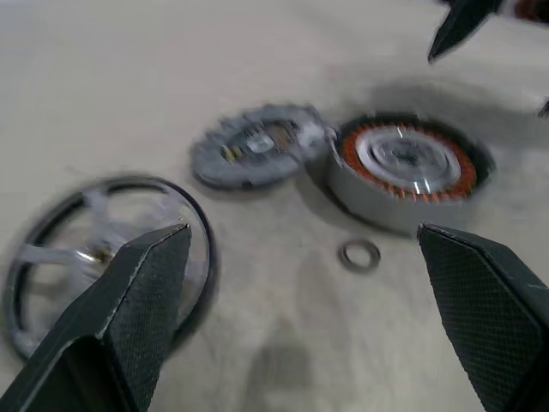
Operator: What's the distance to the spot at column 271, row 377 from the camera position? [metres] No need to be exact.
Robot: Approximately 0.13 m.
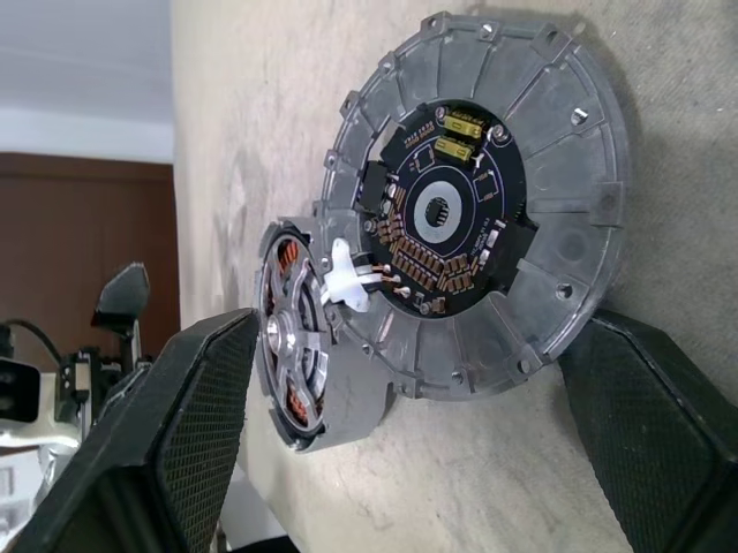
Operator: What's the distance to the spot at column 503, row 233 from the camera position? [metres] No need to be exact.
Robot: Approximately 0.09 m.
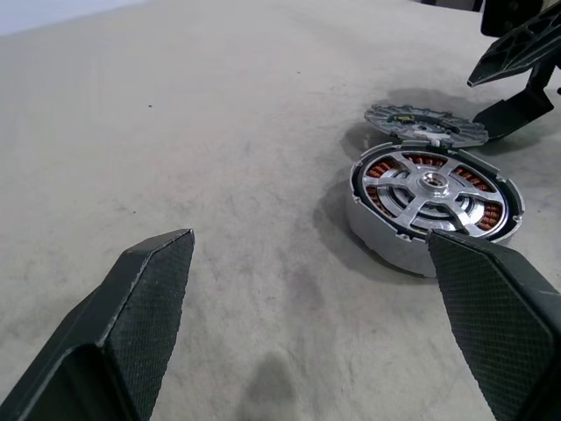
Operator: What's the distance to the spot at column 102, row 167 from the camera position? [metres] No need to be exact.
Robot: Approximately 0.28 m.
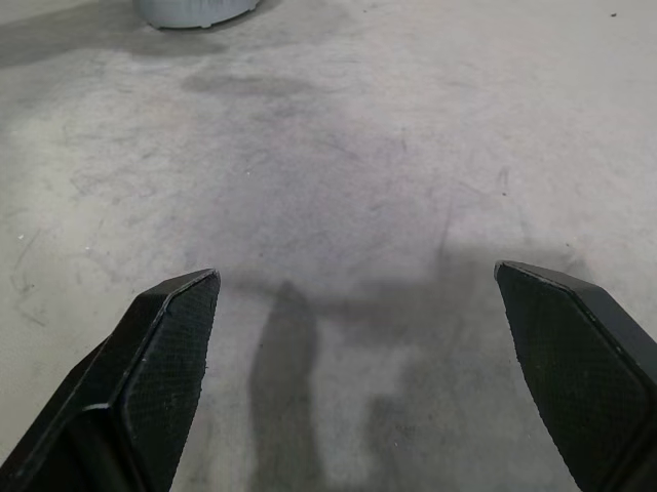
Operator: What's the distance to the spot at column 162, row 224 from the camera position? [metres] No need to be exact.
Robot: Approximately 0.18 m.
